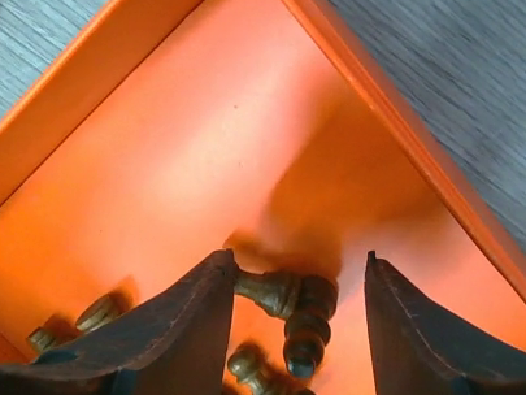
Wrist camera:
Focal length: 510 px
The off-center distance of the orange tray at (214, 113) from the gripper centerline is 3 centimeters left.
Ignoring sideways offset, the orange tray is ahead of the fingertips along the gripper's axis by 5 centimeters.
